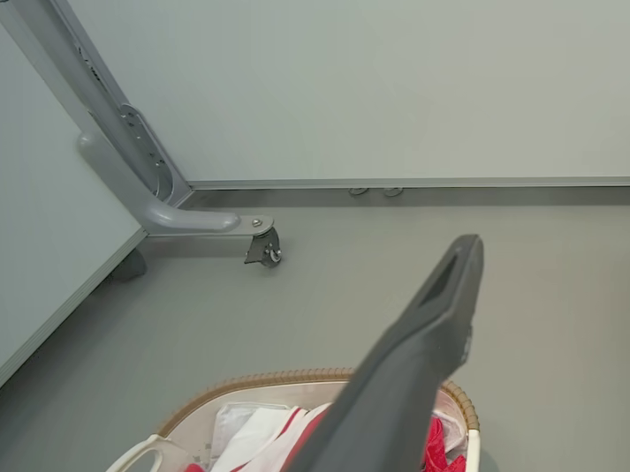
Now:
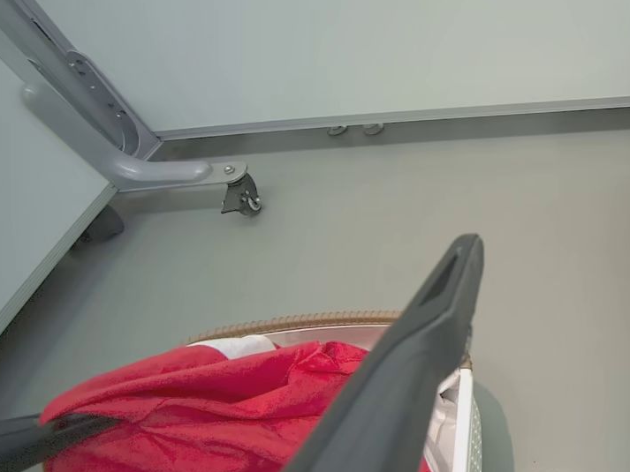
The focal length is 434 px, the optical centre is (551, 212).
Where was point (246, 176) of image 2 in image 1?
[271, 229]
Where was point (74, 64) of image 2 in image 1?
[125, 116]
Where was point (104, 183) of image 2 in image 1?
[137, 226]
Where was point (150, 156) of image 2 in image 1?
[181, 204]
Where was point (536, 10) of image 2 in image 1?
[553, 98]
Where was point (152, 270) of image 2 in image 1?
[169, 314]
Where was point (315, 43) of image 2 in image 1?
[352, 115]
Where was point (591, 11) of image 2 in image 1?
[601, 102]
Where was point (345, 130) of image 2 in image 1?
[365, 190]
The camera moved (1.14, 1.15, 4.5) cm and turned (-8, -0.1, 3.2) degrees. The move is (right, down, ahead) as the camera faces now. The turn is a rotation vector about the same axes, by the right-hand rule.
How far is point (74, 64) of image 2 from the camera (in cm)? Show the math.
In image 1: (125, 116)
Lens distortion: too large to triangulate
Depth by eye ≈ 62.2 cm
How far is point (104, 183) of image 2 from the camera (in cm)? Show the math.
In image 1: (137, 226)
Lens distortion: too large to triangulate
Depth by eye ≈ 63.0 cm
